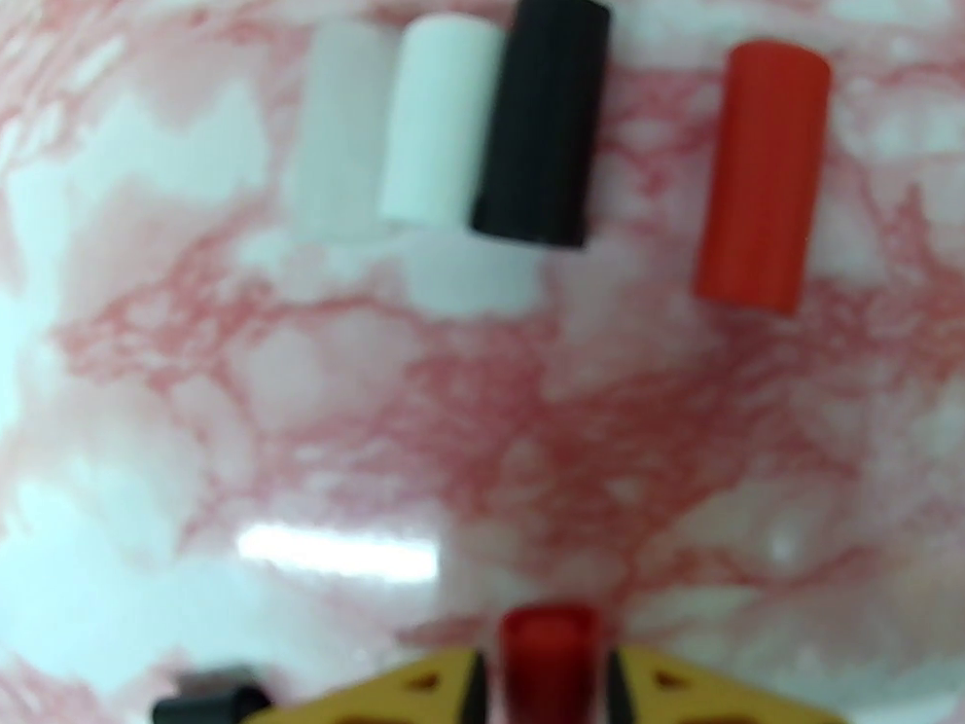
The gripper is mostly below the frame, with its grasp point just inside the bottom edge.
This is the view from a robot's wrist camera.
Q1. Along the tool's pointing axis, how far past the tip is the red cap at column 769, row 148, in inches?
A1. 1.1

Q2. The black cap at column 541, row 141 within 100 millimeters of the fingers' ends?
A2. yep

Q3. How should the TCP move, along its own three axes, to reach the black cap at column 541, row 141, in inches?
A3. left 0.1 / up 2.8 / forward 1.2

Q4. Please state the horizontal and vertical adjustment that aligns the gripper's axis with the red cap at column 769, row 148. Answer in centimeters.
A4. right 2.8 / up 7.3

